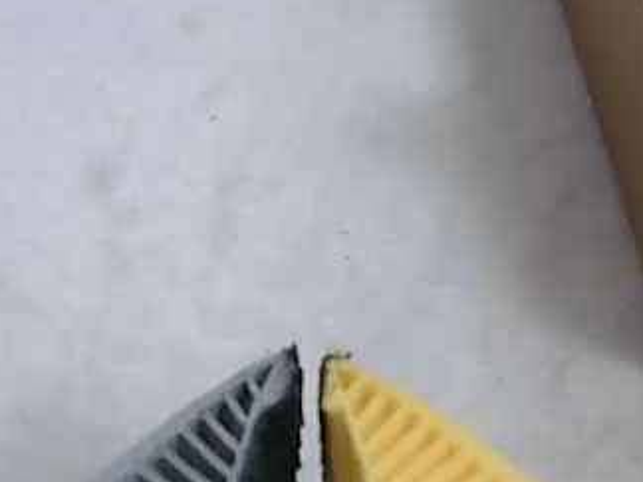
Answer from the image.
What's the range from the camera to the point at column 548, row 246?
roughly 8 inches
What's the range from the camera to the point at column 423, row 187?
roughly 9 inches
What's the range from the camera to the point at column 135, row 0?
roughly 10 inches
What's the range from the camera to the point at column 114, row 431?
roughly 7 inches
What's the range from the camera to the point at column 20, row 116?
roughly 9 inches
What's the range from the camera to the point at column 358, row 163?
roughly 9 inches
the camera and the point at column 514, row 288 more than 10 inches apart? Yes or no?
no
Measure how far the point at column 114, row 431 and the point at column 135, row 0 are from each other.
roughly 5 inches
